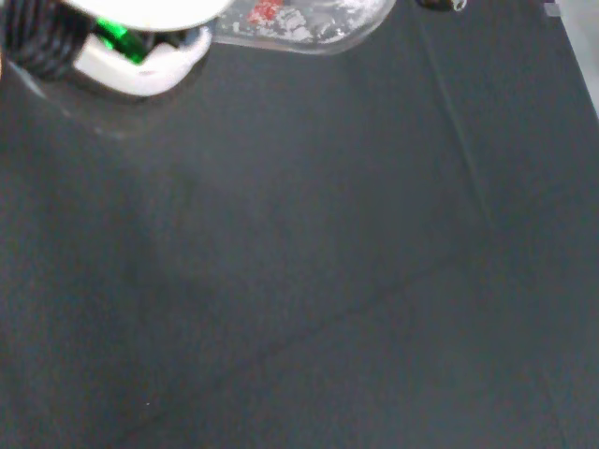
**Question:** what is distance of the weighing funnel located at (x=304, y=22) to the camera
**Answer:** Estimated at 417 mm.

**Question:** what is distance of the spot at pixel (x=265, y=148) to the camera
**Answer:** Estimated at 384 mm.

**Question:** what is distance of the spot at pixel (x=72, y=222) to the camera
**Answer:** Estimated at 295 mm.

